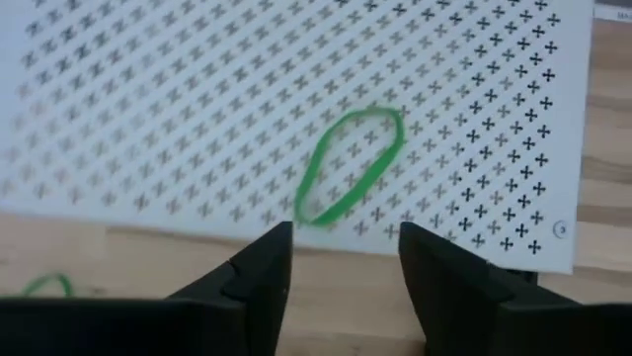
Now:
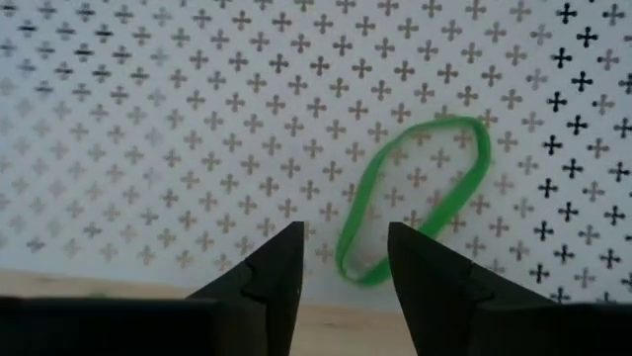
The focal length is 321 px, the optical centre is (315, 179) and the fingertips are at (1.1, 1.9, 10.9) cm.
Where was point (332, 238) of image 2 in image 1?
[291, 192]
